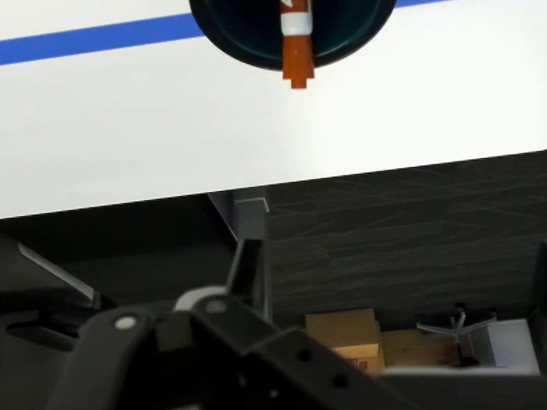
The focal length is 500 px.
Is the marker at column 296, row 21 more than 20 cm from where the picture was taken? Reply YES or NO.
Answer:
YES
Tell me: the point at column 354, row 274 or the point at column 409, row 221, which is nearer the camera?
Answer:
The point at column 409, row 221
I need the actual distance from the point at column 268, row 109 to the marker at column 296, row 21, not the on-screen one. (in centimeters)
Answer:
21 cm
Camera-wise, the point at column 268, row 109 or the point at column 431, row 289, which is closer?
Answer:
The point at column 268, row 109
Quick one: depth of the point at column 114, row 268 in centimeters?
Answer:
121 cm
